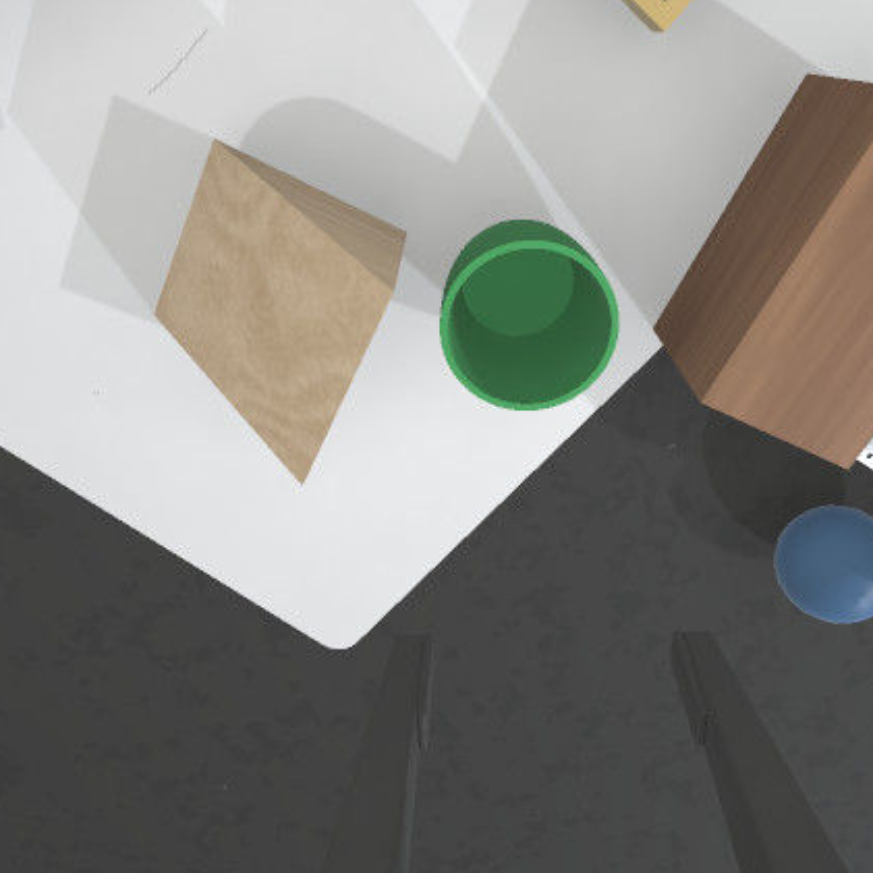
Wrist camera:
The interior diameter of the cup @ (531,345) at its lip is 4 cm.
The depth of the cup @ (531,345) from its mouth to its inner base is 4 cm.
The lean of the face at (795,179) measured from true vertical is 0°.
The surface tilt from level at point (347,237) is 89°.
